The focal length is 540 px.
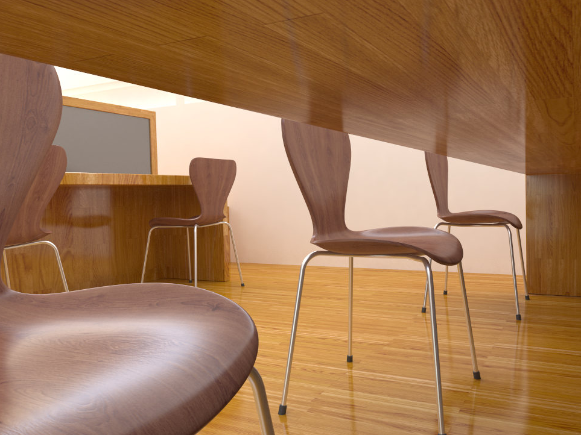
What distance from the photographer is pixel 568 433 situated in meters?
1.08

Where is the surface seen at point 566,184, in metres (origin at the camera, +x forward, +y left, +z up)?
(2.39, -1.24, 0.15)

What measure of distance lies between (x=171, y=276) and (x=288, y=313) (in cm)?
126

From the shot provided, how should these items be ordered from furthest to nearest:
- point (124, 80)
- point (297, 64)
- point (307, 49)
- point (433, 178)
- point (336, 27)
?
1. point (433, 178)
2. point (124, 80)
3. point (297, 64)
4. point (307, 49)
5. point (336, 27)

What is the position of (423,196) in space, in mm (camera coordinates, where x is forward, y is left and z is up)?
(3280, -820, 132)

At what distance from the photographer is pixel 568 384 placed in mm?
1340

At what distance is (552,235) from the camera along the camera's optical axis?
2430 mm

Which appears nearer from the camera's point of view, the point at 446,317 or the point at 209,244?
the point at 446,317

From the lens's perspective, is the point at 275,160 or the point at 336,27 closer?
the point at 336,27

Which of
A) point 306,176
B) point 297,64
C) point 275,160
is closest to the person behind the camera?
point 297,64

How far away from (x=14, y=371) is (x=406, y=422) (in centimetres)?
92

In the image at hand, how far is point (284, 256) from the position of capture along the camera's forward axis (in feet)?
12.4

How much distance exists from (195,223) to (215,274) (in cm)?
53

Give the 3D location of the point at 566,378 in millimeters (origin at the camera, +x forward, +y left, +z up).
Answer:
(1386, -719, -418)

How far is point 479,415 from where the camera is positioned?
1.17 m

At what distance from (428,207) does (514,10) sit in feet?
10.4

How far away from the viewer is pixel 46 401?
355 mm

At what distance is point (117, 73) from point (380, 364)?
4.65 feet

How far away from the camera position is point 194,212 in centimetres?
316

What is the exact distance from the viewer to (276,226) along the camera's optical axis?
3783mm

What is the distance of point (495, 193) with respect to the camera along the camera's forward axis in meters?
3.08

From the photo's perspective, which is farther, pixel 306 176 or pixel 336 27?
pixel 306 176

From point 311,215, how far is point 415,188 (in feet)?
7.08
